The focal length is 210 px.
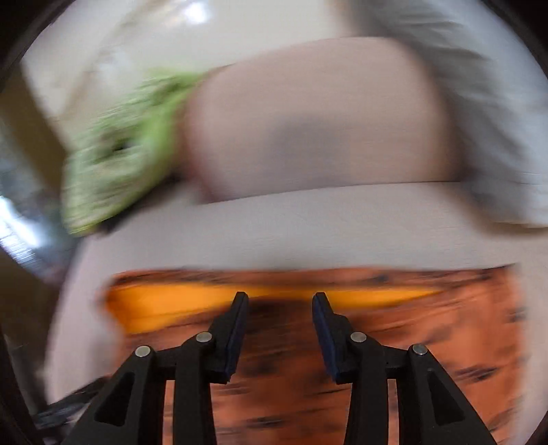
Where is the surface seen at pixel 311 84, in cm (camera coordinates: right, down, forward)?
(4.3, -19.5, 20.9)

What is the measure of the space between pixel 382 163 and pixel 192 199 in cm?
33.8

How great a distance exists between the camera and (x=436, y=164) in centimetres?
20.9

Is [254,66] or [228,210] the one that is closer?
[254,66]

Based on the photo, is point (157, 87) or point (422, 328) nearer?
point (422, 328)

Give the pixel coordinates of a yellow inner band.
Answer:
[171,304]

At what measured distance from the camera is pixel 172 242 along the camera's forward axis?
12.85 inches

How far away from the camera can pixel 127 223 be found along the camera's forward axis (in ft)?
1.375

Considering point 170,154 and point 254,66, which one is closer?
point 254,66

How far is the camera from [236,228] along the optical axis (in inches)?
11.84

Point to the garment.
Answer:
(411,342)

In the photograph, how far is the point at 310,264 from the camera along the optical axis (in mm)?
226

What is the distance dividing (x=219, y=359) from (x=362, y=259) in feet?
0.597

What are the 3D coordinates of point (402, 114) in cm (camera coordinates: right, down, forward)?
(15.1, -15.1, 18.5)

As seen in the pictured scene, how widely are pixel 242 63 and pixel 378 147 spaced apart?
0.245 m

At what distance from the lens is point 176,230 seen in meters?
0.342

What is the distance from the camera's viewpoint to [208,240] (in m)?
0.303

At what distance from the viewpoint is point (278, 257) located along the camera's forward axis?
24.7 centimetres

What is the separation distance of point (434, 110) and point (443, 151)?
0.184 ft
